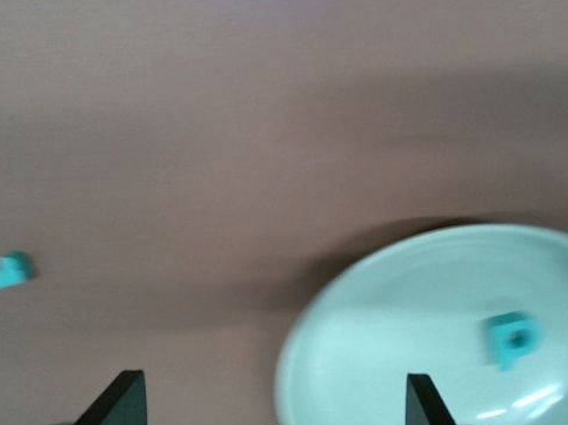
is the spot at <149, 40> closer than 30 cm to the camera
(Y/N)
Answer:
Y
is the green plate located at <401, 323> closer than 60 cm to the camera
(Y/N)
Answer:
Y
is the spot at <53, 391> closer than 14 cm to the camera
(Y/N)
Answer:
N
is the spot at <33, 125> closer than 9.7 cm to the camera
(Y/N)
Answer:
N
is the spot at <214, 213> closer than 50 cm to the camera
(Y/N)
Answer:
Y
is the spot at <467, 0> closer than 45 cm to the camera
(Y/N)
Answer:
Y
